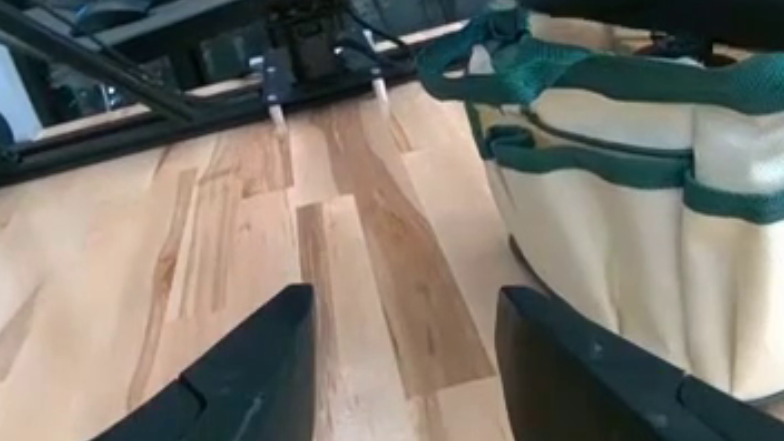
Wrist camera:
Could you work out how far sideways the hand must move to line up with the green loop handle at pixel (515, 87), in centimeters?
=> right by 4.5cm
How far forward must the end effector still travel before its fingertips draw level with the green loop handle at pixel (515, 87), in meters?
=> roughly 0.140m
